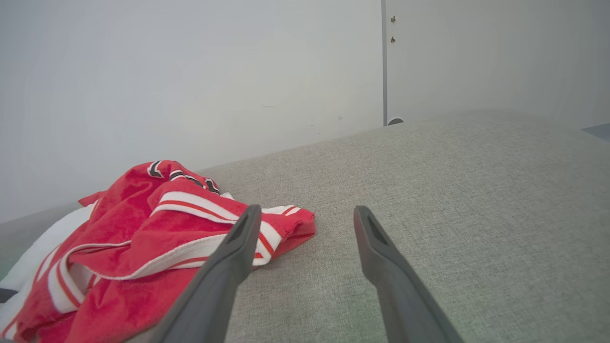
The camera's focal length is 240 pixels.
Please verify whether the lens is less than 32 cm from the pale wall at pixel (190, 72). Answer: No.
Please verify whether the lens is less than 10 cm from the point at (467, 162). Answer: No.
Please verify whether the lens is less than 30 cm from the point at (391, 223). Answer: Yes.
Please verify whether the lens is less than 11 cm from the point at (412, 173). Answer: No.
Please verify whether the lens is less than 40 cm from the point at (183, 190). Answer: Yes.
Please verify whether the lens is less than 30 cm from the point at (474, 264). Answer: Yes.
